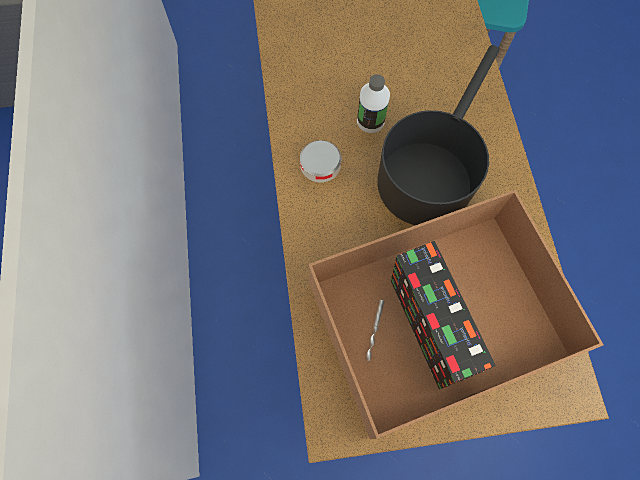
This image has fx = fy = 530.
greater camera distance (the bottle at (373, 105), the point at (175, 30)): The point at (175, 30).
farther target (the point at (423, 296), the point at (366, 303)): The point at (366, 303).
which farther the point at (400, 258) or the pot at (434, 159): The pot at (434, 159).
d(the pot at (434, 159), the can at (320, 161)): 24.2 cm.
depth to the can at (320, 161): 108.0 cm.
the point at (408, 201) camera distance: 98.4 cm.
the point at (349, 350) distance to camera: 97.6 cm.
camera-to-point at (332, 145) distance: 109.4 cm.
